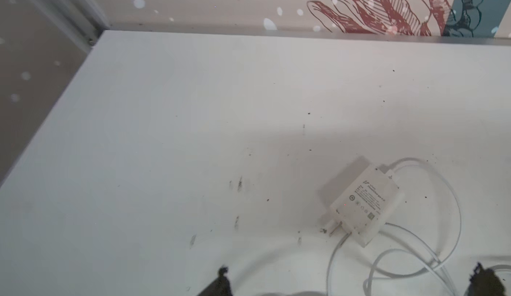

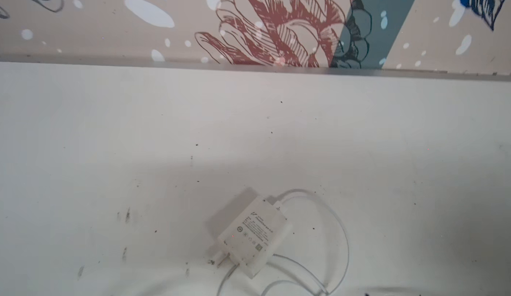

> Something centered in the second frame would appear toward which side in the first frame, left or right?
Right
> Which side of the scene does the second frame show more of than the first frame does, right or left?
Right
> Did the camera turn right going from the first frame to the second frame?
Yes
